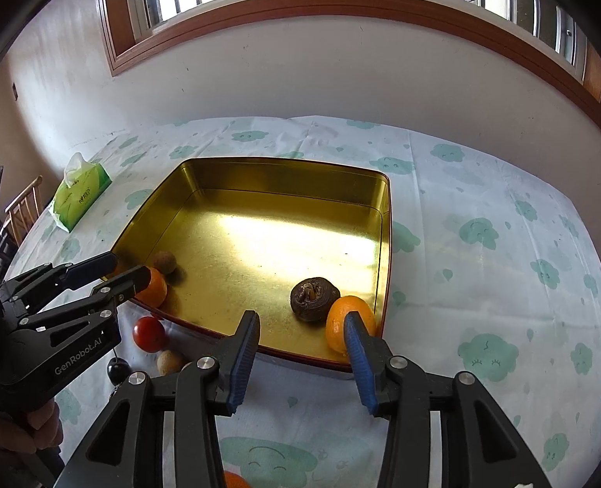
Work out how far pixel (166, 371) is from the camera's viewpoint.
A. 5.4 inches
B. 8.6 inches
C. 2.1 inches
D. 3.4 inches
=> A
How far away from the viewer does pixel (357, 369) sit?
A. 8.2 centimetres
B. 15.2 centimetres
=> A
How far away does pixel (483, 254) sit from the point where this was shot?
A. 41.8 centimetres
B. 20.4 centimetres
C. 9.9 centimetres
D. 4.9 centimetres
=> B
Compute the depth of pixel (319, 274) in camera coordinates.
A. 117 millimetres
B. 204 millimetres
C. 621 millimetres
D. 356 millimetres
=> B
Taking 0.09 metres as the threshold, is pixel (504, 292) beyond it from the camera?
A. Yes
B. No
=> A
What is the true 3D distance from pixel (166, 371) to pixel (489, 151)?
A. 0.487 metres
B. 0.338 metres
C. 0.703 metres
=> C
